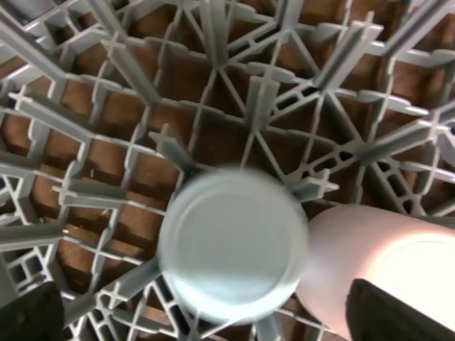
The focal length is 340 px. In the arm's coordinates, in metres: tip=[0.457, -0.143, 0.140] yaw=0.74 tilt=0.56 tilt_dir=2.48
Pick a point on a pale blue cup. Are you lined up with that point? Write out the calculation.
Pale blue cup: at (232, 245)
Going straight down, the gripper lands at: (208, 287)
Error right in the picture ≈ 0.010 m
Error up in the picture ≈ 0.017 m
Picture right, in the arm's axes = (cos(yaw), sin(yaw)) = (cos(0.74), sin(0.74)) = (0.738, 0.674)
Picture up, in the arm's axes = (-sin(yaw), cos(yaw)) = (-0.674, 0.738)
Move = error right * picture right + error up * picture up = 0.010 * (0.738, 0.674) + 0.017 * (-0.674, 0.738) = (-0.004, 0.019) m
New position = tip + move = (0.457, -0.143) + (-0.004, 0.019) = (0.453, -0.124) m
Length of the move = sqrt((-0.004)^2 + 0.019^2) = 0.019 m
Lined up (within 0.02 m)? 0.019 < 0.02, so yes
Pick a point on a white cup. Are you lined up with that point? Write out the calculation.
White cup: at (409, 282)
Going straight down, the gripper lands at: (208, 287)
Error right in the picture ≈ 0.073 m
Error up in the picture ≈ 0.004 m
Picture right, in the arm's axes = (cos(yaw), sin(yaw)) = (cos(0.74), sin(0.74)) = (0.738, 0.674)
Picture up, in the arm's axes = (-sin(yaw), cos(yaw)) = (-0.674, 0.738)
Move = error right * picture right + error up * picture up = 0.073 * (0.738, 0.674) + 0.004 * (-0.674, 0.738) = (0.051, 0.052) m
New position = tip + move = (0.457, -0.143) + (0.051, 0.052) = (0.508, -0.091) m
Length of the move = sqrt(0.051^2 + 0.052^2) = 0.073 m
Lined up (within 0.02 m)? 0.073 >= 0.02, so no
